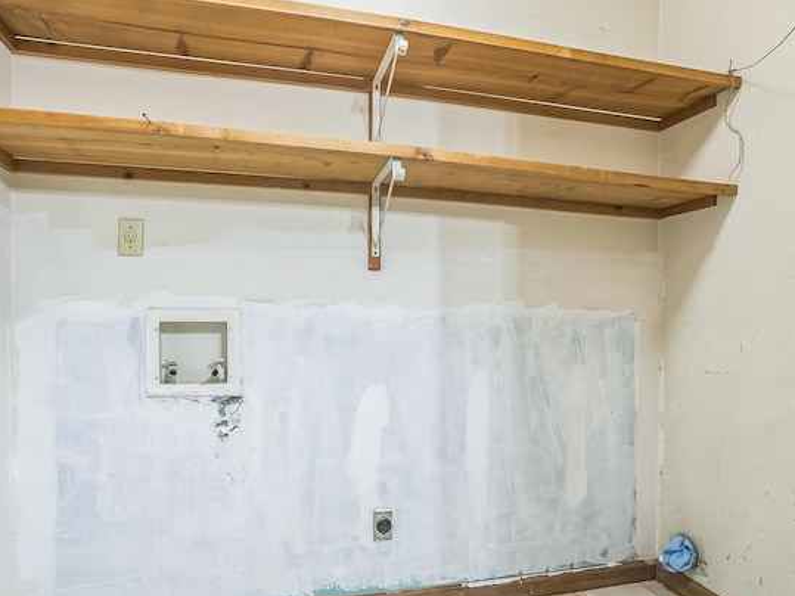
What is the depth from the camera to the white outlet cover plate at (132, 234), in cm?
142.3
